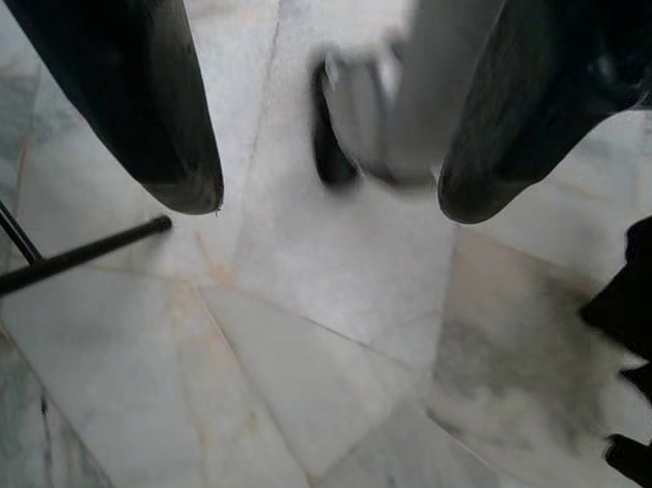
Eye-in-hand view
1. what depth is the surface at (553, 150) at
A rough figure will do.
Roughly 7 cm.
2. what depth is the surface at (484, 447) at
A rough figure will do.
Roughly 64 cm.
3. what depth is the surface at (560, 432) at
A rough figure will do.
Roughly 65 cm.
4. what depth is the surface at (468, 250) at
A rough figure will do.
Roughly 63 cm.
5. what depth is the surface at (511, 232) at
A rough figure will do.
Roughly 64 cm.
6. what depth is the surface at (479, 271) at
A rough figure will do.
Roughly 64 cm.
